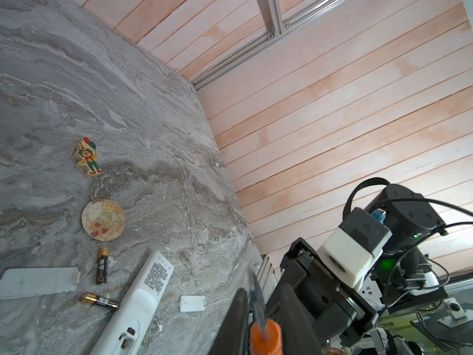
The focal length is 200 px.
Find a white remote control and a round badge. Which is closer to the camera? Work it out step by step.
White remote control: at (120, 338), depth ≈ 23.9 cm
Round badge: at (103, 217), depth ≈ 28.0 cm
Comparison: 23.9 < 28.0
Closer: white remote control
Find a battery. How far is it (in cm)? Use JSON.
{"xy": [103, 252], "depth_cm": 26.4}
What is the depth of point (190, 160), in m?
0.556
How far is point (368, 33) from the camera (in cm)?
69.4
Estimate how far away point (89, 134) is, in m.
0.312
